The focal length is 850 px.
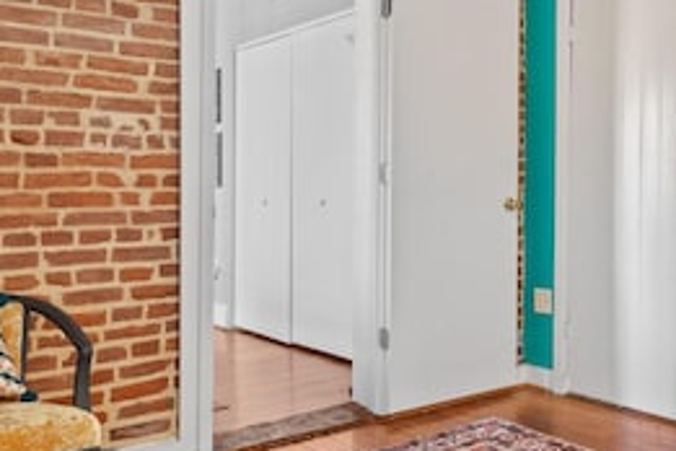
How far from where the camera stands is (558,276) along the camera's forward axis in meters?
4.36

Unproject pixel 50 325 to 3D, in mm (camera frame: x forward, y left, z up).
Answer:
(3324, 999, -351)

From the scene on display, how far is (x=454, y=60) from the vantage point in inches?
165

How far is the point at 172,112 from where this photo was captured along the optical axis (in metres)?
3.52

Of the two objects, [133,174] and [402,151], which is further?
[402,151]

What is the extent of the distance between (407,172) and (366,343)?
85 cm

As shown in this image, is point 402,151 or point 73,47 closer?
point 73,47

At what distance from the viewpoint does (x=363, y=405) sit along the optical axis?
4224 millimetres

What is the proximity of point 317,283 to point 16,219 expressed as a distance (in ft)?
7.95

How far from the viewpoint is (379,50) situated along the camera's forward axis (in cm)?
404

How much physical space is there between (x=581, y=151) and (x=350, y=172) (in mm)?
1427

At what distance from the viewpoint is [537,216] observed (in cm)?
448

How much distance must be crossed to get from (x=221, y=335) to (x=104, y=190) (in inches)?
120

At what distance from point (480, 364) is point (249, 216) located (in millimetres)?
2443

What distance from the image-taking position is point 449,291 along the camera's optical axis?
423 cm

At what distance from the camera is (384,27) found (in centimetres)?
401

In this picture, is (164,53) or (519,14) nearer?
(164,53)

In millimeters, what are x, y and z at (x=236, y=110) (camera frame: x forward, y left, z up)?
(6374, 693, 840)

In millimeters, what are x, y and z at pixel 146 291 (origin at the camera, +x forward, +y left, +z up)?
(3500, 711, -249)

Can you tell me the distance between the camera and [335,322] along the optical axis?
5.25m

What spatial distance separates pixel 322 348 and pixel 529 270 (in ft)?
4.90
